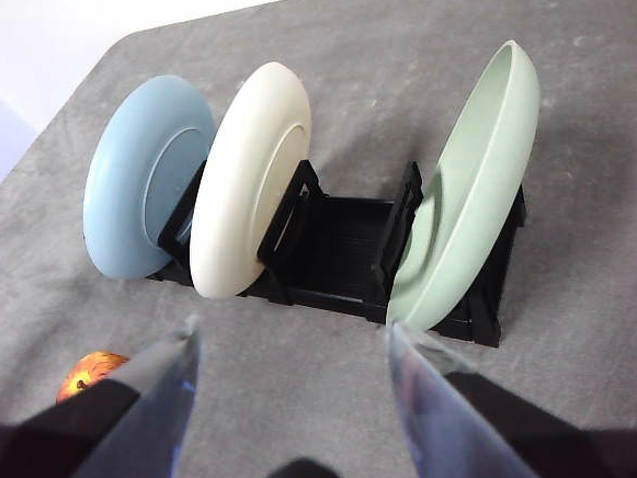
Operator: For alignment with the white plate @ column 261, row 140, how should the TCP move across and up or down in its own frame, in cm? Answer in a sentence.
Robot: The lateral and vertical move bringing the gripper in line with the white plate @ column 261, row 140 is 2.2 centimetres to the left and 1.3 centimetres up.
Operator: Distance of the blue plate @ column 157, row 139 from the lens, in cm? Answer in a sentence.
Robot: The camera depth at the blue plate @ column 157, row 139 is 42.8 centimetres.
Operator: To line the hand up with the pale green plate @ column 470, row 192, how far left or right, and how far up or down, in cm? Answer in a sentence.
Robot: The end effector points straight at the pale green plate @ column 470, row 192 after shifting 8.4 centimetres to the right and 0.7 centimetres up.
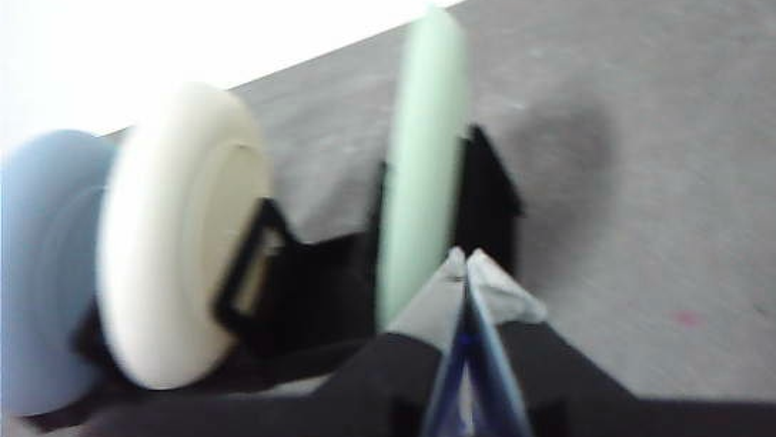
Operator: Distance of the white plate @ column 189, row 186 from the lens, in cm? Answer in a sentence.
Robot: The camera depth at the white plate @ column 189, row 186 is 36.3 centimetres.
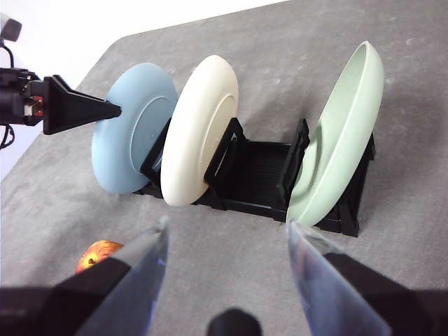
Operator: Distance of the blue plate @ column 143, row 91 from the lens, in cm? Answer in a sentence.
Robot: The camera depth at the blue plate @ column 143, row 91 is 42.9 centimetres.
